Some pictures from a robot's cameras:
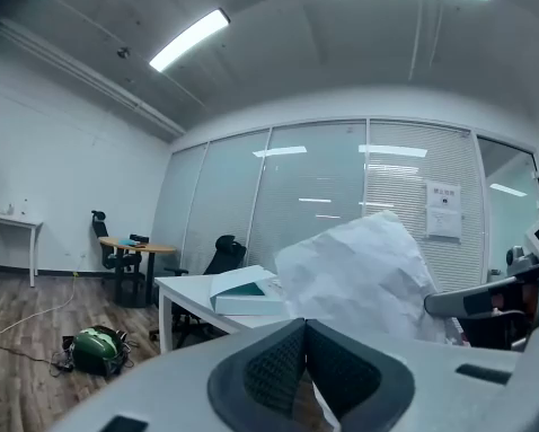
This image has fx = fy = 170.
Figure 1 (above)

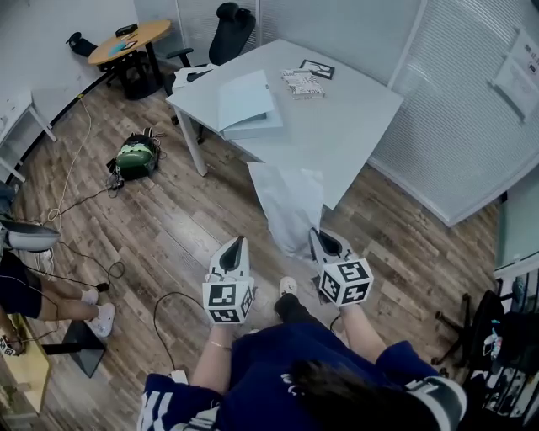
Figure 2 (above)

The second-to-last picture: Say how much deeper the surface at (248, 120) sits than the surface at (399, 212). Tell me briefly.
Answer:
Close to 112 cm.
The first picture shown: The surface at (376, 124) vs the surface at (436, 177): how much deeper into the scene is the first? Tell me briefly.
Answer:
Looks like 38 cm.
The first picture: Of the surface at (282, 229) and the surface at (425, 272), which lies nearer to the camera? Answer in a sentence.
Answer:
The nearer one is the surface at (425, 272).
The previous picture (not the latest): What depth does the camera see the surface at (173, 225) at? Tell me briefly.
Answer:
250 cm.
